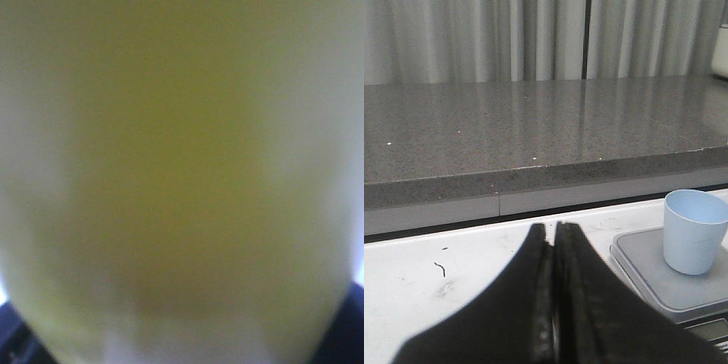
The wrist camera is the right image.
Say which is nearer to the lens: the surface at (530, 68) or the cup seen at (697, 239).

the cup seen at (697, 239)

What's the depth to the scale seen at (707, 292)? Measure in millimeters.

~430 millimetres

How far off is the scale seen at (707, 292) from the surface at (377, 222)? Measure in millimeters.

~459 millimetres

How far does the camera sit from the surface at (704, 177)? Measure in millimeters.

~713 millimetres

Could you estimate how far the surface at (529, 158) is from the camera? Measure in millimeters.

~614 millimetres

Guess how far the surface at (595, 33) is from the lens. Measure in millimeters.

~1161 millimetres

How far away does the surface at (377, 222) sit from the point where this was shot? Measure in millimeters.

~564 millimetres

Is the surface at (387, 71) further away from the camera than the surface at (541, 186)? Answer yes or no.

yes

